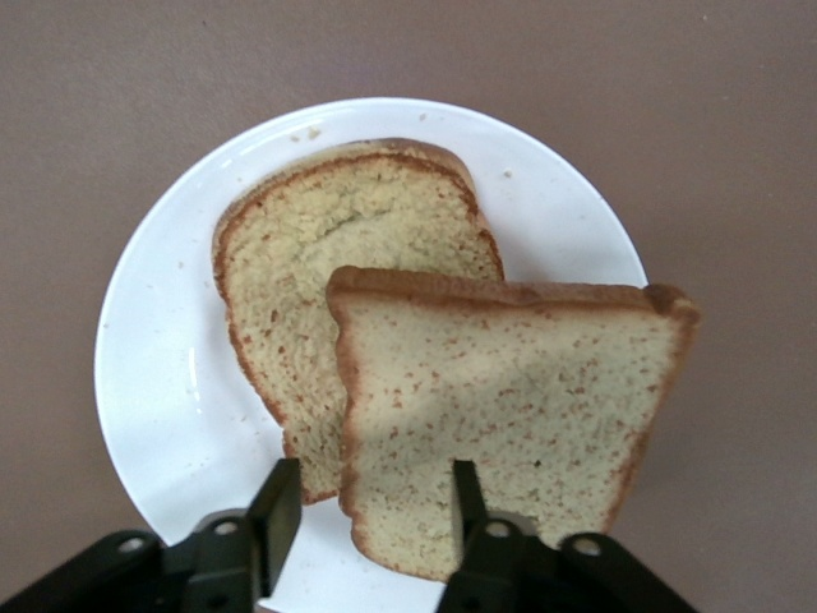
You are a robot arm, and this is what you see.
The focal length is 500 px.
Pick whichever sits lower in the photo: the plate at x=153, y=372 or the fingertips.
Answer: the fingertips
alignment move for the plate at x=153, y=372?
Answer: 89 mm to the left, 32 mm up
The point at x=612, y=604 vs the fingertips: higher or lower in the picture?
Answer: lower
